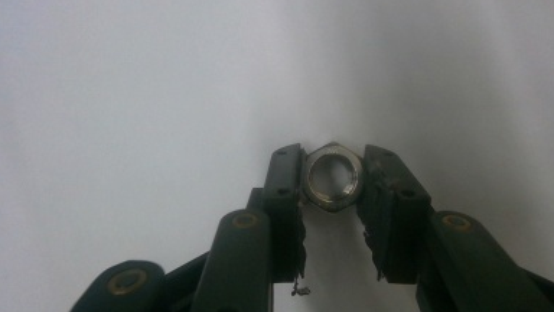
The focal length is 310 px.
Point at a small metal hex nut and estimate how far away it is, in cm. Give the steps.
Pixel: (332, 181)
Edge pixels: (316, 205), (348, 150)
Size in pixels = sqrt((348 - 316)^2 + (205 - 150)^2) = 64 px
True size: about 2.0 cm
Distance = focal length * true size / size in pixels = 310 * 2.0 / 64 = 9.7 cm
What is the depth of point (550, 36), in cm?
11.3
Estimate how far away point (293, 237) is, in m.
0.07
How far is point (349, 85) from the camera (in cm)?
11.5
